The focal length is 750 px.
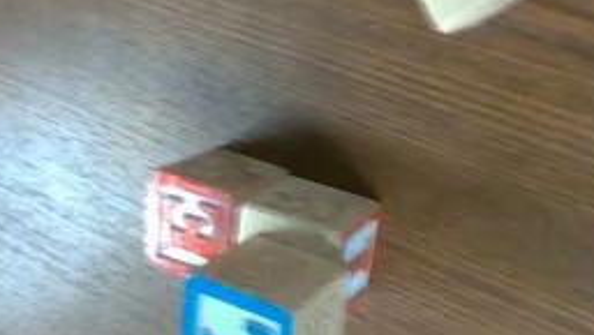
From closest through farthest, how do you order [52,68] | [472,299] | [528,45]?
[528,45], [472,299], [52,68]

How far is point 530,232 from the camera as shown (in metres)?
0.201

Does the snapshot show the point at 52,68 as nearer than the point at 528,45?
No

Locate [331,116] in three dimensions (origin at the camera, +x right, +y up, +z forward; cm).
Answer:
(1.0, 1.5, 22.1)

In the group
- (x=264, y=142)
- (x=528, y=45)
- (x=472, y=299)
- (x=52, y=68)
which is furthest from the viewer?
(x=52, y=68)

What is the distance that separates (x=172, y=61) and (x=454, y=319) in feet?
0.389

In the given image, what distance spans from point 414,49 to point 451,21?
0.038m

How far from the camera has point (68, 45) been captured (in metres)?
0.263

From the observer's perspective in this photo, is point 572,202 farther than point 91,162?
No

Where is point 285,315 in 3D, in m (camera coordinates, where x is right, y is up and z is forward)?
(-0.003, -0.033, 0.171)

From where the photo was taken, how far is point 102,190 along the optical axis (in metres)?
0.271

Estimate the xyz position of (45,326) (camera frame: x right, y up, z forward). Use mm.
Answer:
(-100, -63, 303)

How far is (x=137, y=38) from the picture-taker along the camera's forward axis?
24.8cm

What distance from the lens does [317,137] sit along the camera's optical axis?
0.737ft

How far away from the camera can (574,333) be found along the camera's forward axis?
20.2 cm

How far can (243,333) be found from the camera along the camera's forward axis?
0.177 metres

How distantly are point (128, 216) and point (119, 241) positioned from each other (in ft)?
0.039

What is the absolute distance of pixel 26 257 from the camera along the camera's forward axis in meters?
0.299

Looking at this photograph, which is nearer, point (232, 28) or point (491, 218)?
point (491, 218)

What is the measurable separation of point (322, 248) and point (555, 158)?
64 millimetres

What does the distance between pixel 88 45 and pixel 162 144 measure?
4.5 cm

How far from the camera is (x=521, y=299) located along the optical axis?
207mm
